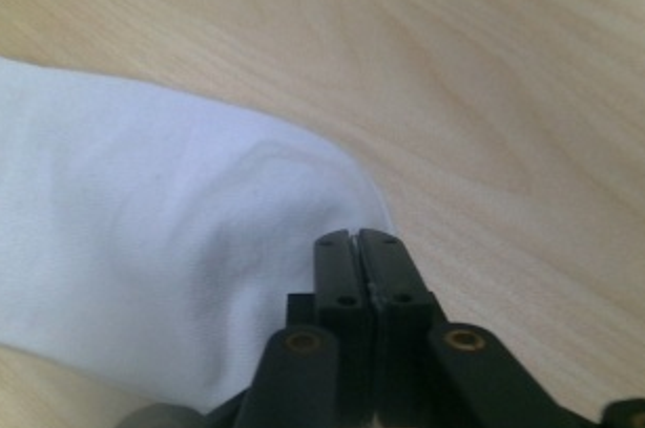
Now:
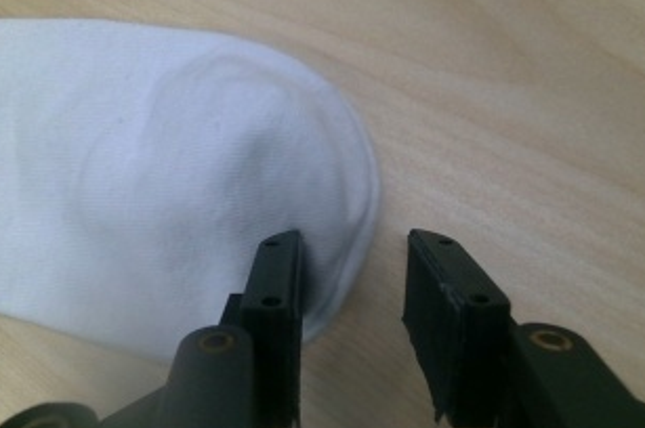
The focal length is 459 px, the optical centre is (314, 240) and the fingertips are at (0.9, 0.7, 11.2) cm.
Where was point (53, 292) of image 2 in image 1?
[75, 331]
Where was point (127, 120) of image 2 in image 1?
[164, 177]
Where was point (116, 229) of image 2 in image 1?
[145, 277]
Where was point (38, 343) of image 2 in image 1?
[48, 382]
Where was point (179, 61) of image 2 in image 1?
[219, 131]
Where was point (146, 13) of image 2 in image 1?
[189, 83]
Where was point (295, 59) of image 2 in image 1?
[329, 143]
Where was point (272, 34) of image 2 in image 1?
[306, 119]
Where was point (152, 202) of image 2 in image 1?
[183, 258]
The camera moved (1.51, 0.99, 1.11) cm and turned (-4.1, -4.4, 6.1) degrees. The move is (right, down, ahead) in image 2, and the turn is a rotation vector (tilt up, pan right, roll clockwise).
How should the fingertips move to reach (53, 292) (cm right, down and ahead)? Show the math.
Same point in image 1: (75, 331)
Lens distortion: small
Corrected for the turn = (75, 331) rotated by (4.1, 4.4, -6.1) degrees = (129, 317)
Disparity in x = 129 - 53 = 76 px
Pixels from centre = 129 - 314 = -185 px
Depth = (focal length × move right - pixels from centre × move ahead) / disparity = (459 × 1.51 - (-185) × 1.11) / 76 = (693.09 - (-205.35)) / 76 = 898.44 / 76 = 11.8 cm
Right of the camera = (x - centre x) × depth / focal length = (53 - 314) × 11.8 / 459 = -6.7 cm
Down from the camera = (y - centre y) × depth / focal length = (292 - 240) × 11.8 / 459 = 1.3 cm
Offset = (right, down, depth) - fingertips = (-6.7, 1.3, 11.8) - (0.9, 0.7, 11.2) = (-7.6, 0.6, 0.6) cm
Between the fingers? no
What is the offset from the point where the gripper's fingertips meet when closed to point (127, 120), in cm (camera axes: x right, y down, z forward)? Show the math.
Same point in image 1: (164, 177)
Lens distortion: small
Corrected for the turn = (164, 177) rotated by (4.1, 4.4, -6.1) degrees = (193, 159)
Disparity in x = 193 - 127 = 66 px
Pixels from centre = 193 - 314 = -121 px
Depth = (focal length × move right - pixels from centre × move ahead) / disparity = (459 × 1.51 - (-121) × 1.11) / 66 = (693.09 - (-134.31)) / 66 = 827.4 / 66 = 12.5 cm
Right of the camera = (x - centre x) × depth / focal length = (127 - 314) × 12.5 / 459 = -5.1 cm
Down from the camera = (y - centre y) × depth / focal length = (120 - 240) × 12.5 / 459 = -3.3 cm
Offset = (right, down, depth) - fingertips = (-5.1, -3.3, 12.5) - (0.9, 0.7, 11.2) = (-6.0, -4.0, 1.3) cm
Between the fingers? no
